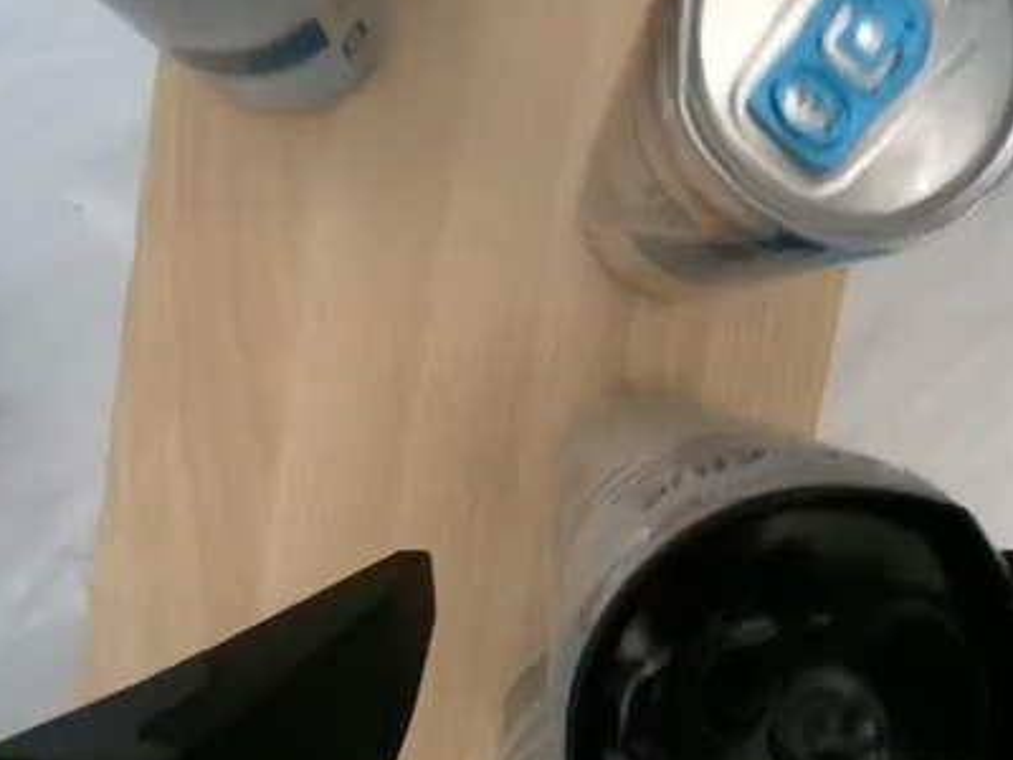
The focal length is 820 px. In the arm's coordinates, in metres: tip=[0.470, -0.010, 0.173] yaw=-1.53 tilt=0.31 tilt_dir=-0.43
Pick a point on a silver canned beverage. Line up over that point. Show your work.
Silver canned beverage: pixel (786, 687)
Spot straight below the gripper: (703, 583)
Error right in the image ~ 0.004 m
Error up in the image ~ -0.006 m
Image right, in the arm's axes = (cos(yaw), sin(yaw)) = (cos(-1.53), sin(-1.53)) = (0.041, -0.999)
Image up, in the arm's axes = (-sin(yaw), cos(yaw)) = (0.999, 0.041)
Move = error right * image right + error up * image up = 0.004 * (0.041, -0.999) + (-0.006) * (0.999, 0.041) = (-0.006, -0.004) m
Goal = tip + move = (0.470, -0.010) + (-0.006, -0.004) = (0.464, -0.014) m
Distance to move = sqrt((-0.006)**2 + (-0.004)**2) = 0.007 m
Lined up before the move (within 0.02 m)? 0.007 < 0.02, so yes
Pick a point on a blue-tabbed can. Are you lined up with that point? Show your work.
Blue-tabbed can: pixel (849, 105)
Spot straight below the gripper: (703, 583)
Error right in the image ~ 0.018 m
Error up in the image ~ 0.061 m
Image right, in the arm's axes = (cos(yaw), sin(yaw)) = (cos(-1.53), sin(-1.53)) = (0.041, -0.999)
Image up, in the arm's axes = (-sin(yaw), cos(yaw)) = (0.999, 0.041)
Move = error right * image right + error up * image up = 0.018 * (0.041, -0.999) + 0.061 * (0.999, 0.041) = (0.062, -0.015) m
Goal = tip + move = (0.470, -0.010) + (0.062, -0.015) = (0.532, -0.025) m
Distance to move = sqrt(0.062**2 + (-0.015)**2) = 0.064 m
Lined up (within 0.02 m)? 0.064 >= 0.02, so no
